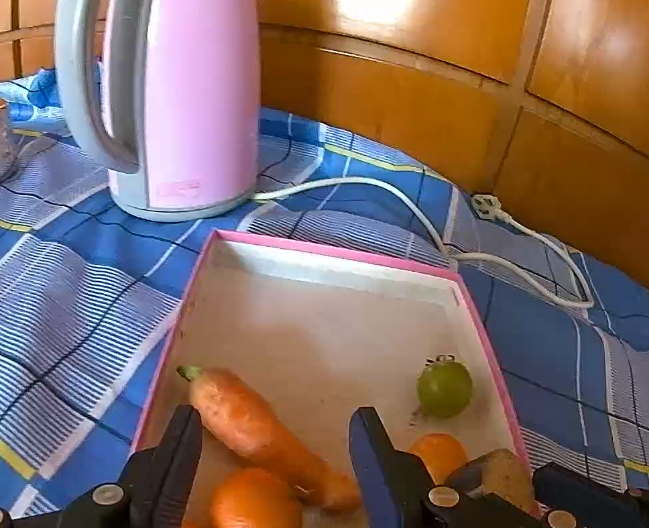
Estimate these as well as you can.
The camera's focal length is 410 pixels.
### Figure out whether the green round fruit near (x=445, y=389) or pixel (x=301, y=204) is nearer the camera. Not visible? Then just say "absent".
That would be the green round fruit near (x=445, y=389).

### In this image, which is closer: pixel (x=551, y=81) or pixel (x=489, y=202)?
Pixel (x=551, y=81) is in front.

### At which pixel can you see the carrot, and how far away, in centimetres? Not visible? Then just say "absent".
(x=257, y=431), 17 centimeters

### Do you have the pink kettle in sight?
Yep

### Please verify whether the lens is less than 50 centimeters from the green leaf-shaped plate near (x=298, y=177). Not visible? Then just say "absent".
absent

